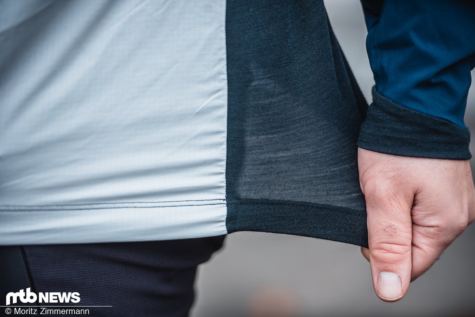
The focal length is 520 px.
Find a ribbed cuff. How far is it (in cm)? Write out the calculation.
Pixel: (410, 133)
Opposite edges: (363, 121), (467, 147)
Size in pixels = sqrt((467 - 363)^2 + (147 - 121)^2) = 107 px
True size ≈ 6.5 cm
Depth = focal length * true size / size in pixels = 520 * 6.5 / 107 = 31.6 cm
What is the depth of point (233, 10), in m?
0.344
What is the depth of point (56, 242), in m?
0.337
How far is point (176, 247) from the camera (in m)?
0.366
